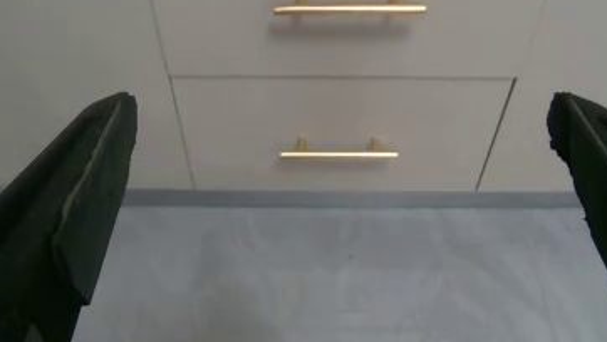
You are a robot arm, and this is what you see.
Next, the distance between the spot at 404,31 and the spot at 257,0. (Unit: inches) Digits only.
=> 6.7
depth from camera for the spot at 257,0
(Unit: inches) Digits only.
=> 22.8
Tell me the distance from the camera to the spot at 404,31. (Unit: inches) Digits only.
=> 24.1
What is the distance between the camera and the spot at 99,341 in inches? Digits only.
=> 28.5
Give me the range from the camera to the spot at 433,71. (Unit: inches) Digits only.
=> 26.2
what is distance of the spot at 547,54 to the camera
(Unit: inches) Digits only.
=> 25.5
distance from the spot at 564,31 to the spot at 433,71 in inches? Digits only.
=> 6.1
